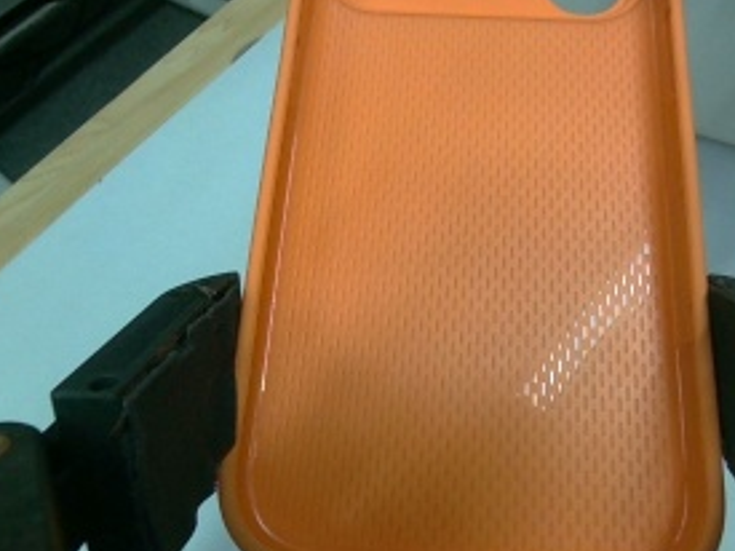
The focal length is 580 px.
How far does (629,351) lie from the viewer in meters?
0.089

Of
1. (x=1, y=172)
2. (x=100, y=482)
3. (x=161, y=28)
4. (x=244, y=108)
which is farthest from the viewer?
(x=161, y=28)

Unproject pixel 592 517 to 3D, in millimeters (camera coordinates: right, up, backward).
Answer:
(33, -36, -83)

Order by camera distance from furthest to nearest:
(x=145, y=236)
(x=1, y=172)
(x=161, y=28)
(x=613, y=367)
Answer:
(x=161, y=28), (x=1, y=172), (x=145, y=236), (x=613, y=367)

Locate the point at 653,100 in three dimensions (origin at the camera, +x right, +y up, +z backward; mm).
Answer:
(52, 32, -102)

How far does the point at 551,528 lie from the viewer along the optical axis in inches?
3.26

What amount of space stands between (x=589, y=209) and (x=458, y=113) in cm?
3.0

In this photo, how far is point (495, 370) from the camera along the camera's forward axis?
0.300 feet

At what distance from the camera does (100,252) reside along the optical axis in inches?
13.64

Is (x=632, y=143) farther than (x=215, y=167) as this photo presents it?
No

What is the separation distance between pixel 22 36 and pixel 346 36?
2226mm

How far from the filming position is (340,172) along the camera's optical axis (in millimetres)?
106

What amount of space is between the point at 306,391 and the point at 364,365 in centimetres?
1.0

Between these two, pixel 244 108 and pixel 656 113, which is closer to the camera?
pixel 656 113

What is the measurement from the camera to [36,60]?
183.8 cm

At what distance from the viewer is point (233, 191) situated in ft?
1.129

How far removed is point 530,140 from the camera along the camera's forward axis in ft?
0.342

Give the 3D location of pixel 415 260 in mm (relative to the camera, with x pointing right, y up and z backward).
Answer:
(8, 2, -99)

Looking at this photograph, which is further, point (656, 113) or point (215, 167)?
point (215, 167)

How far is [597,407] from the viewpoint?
0.087m

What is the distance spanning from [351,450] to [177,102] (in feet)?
1.341
